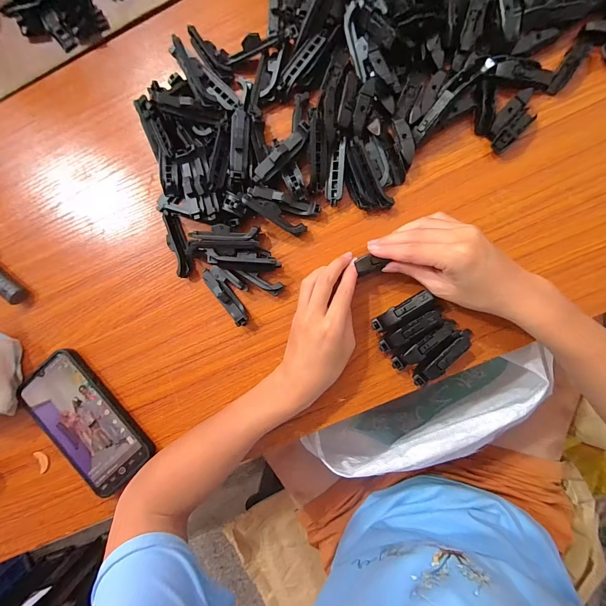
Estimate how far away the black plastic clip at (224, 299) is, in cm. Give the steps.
Edge pixels: (207, 268), (245, 325)
True span across the view ≈ 7.4 cm
Span in the image = √((245 − 207)² + (325 − 268)²) = 69 px
Focal length ≈ 300 px
Depth = focal length × true span ÷ span in the image = 300 × 7.4 ÷ 69 = 32.2 cm
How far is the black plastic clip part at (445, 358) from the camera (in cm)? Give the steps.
Edge pixels: (414, 383), (471, 332)
True span across the view ≈ 7.7 cm
Span in the image = √((471 − 414)² + (383 − 332)²) = 76 px
Depth = focal length × true span ÷ span in the image = 300 × 7.7 ÷ 76 = 30.4 cm
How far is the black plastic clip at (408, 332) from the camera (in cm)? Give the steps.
Edge pixels: (380, 349), (442, 317)
True span across the view ≈ 7.1 cm
Span in the image = √((442 − 380)² + (349 − 317)²) = 70 px
Depth = focal length × true span ÷ span in the image = 300 × 7.1 ÷ 70 = 30.4 cm
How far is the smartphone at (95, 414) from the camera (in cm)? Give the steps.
Edge pixels: (39, 367), (131, 479)
True span across the view ≈ 16.7 cm
Span in the image = √((131 − 39)² + (479 − 367)²) = 145 px
Depth = focal length × true span ÷ span in the image = 300 × 16.7 ÷ 145 = 34.6 cm
